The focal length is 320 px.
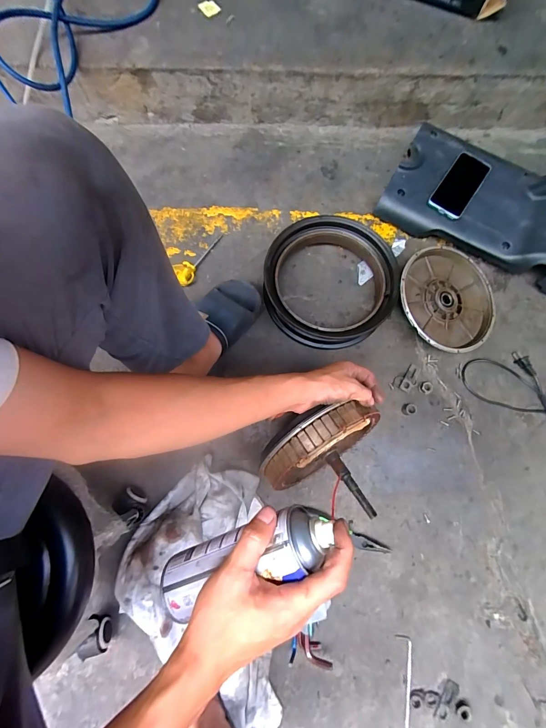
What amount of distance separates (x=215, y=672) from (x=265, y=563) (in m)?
0.081

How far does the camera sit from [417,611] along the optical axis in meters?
0.580

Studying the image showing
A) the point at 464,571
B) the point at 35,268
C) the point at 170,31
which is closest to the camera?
the point at 35,268

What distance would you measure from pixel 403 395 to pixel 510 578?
37.8cm

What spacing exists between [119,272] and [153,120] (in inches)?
28.05

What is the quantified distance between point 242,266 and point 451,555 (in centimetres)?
70.2

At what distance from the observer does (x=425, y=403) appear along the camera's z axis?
2.114 feet

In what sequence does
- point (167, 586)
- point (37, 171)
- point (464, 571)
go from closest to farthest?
point (37, 171) < point (167, 586) < point (464, 571)

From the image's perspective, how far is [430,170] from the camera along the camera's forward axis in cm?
67.4

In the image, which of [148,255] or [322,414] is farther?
[322,414]

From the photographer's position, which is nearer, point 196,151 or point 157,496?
point 157,496

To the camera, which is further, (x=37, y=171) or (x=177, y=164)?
(x=177, y=164)

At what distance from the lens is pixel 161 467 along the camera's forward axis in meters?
0.632

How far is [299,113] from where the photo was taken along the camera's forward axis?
2.413 ft

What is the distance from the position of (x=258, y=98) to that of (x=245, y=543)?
2.768 ft

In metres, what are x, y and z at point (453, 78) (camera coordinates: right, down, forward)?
(0.364, -0.575, 0.646)

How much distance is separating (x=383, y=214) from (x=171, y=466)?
706 mm

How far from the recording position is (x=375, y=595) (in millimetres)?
585

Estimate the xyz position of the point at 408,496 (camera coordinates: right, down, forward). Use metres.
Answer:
(0.260, 0.254, 0.616)

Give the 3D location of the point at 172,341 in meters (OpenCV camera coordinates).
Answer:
(-0.142, -0.031, 0.451)

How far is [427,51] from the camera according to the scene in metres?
0.648

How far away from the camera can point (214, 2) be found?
65.8 cm

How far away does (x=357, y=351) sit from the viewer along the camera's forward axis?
26.22 inches
